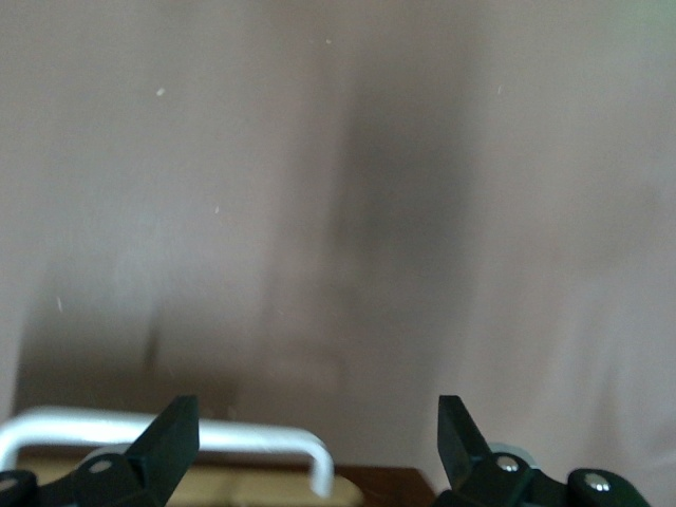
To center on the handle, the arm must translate left.
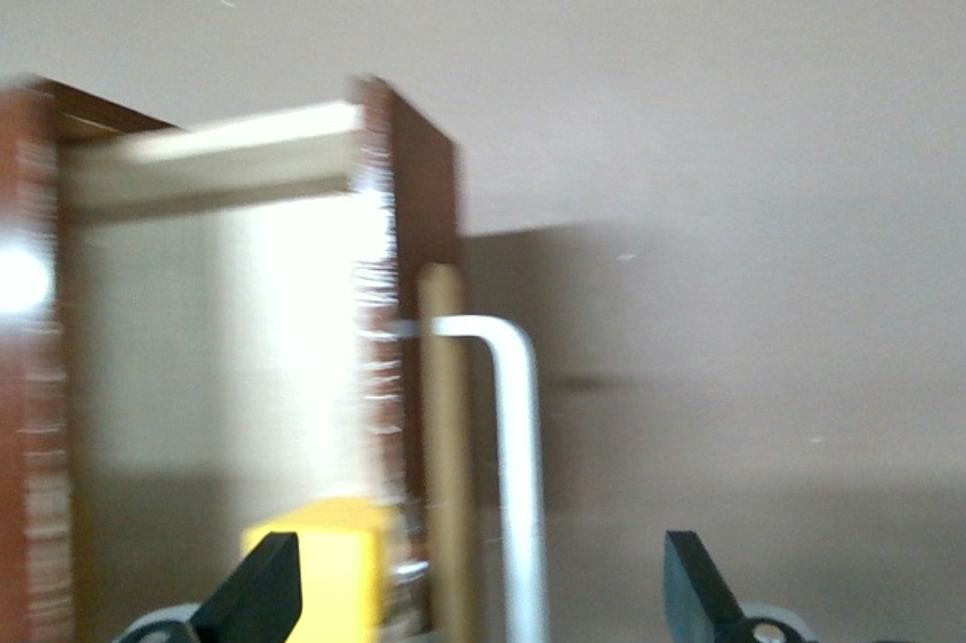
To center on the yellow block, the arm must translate left.
